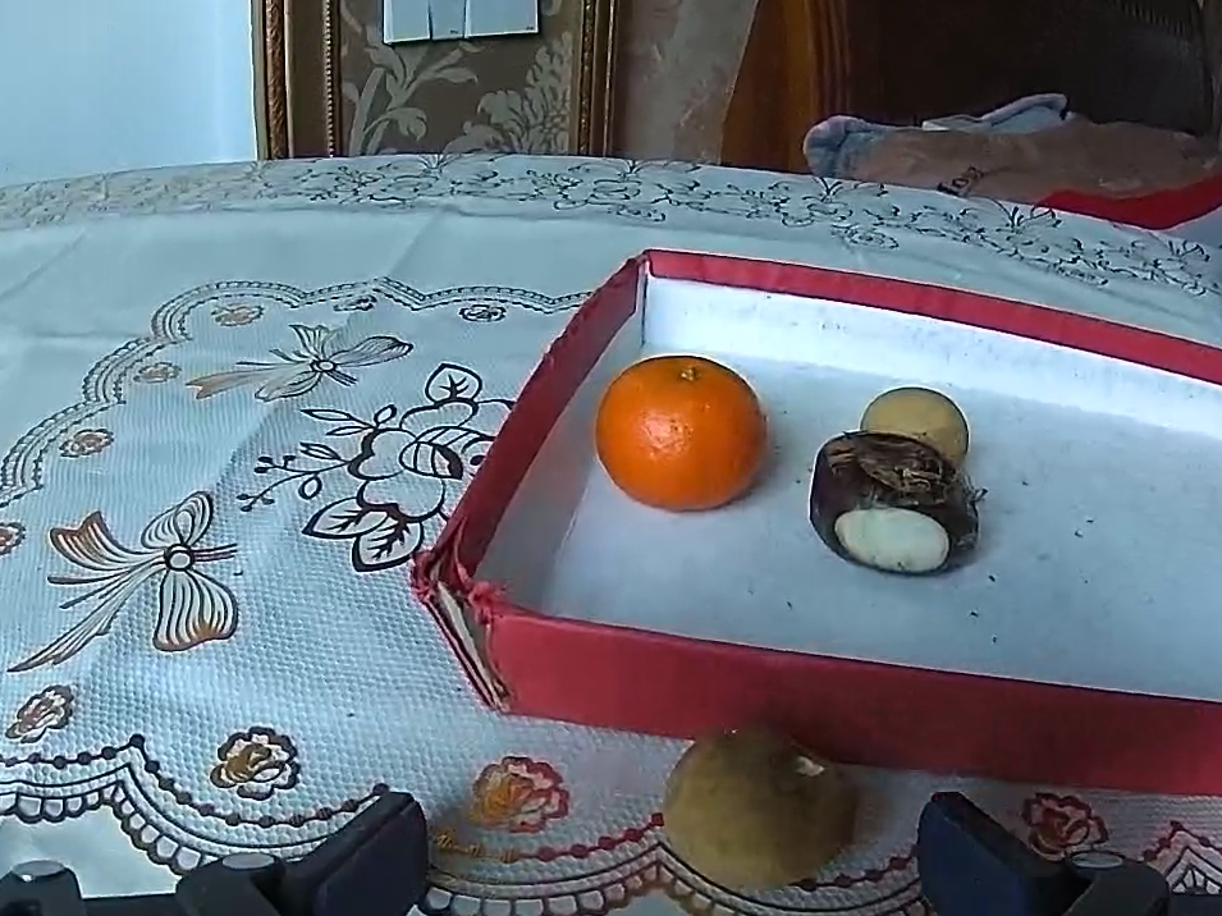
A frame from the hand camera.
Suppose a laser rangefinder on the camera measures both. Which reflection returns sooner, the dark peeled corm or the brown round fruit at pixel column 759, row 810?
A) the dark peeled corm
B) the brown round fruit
B
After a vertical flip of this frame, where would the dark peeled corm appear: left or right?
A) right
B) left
A
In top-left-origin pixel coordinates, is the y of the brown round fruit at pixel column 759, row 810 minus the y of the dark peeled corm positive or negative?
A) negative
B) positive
B
